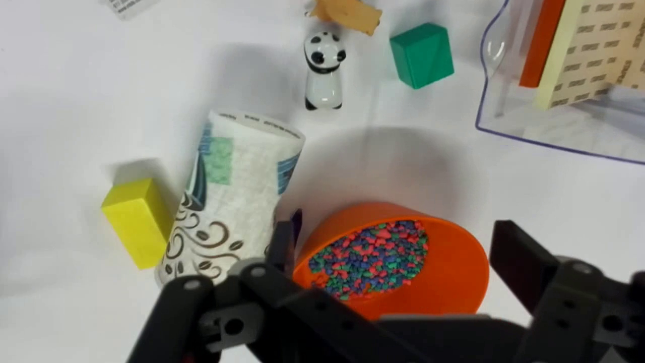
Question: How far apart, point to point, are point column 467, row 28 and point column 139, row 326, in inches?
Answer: 15.0in

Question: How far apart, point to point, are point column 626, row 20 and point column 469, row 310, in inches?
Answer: 9.2in

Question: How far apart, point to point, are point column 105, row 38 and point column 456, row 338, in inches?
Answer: 9.7in

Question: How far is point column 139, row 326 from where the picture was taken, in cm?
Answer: 35.2cm

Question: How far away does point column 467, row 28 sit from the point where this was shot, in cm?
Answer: 26.2cm

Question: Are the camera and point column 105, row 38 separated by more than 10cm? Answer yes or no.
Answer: Yes

